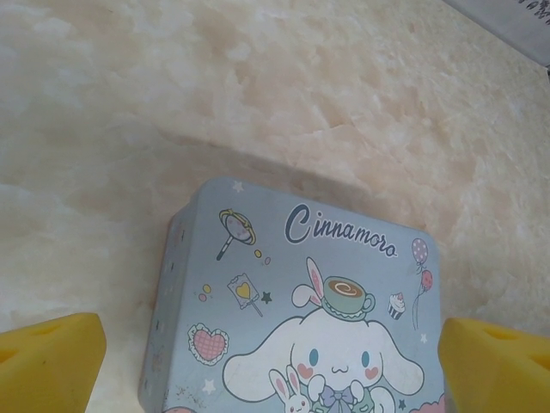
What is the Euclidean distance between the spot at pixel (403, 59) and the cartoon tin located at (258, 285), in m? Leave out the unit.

0.357

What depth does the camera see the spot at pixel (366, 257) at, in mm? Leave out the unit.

202

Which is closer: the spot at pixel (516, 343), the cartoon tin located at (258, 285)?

spot at pixel (516, 343)

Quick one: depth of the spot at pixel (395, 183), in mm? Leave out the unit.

344

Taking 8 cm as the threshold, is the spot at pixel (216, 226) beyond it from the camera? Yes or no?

Yes.

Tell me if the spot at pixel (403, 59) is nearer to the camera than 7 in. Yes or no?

No.

